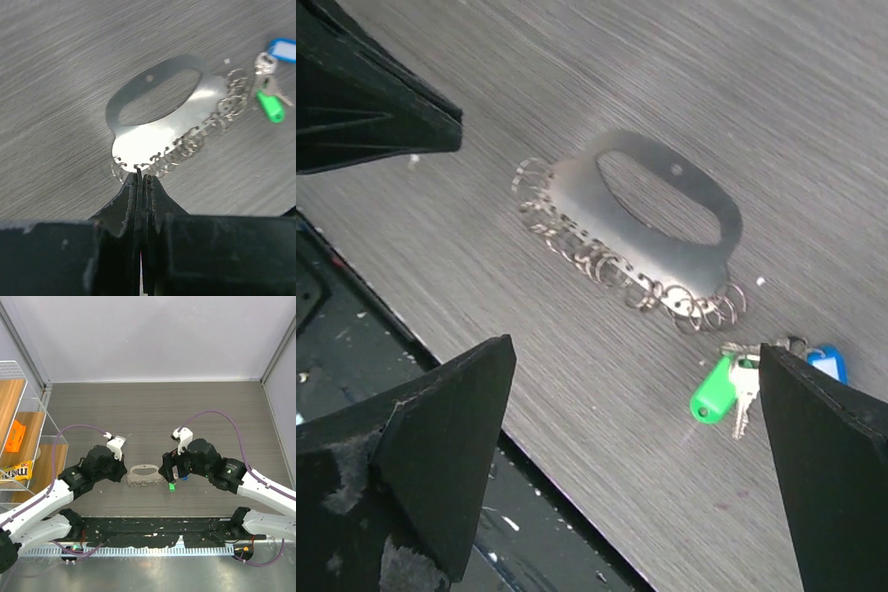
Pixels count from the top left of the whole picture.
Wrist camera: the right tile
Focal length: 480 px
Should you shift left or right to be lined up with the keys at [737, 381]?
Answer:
right
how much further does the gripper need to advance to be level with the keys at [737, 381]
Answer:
0.065 meters
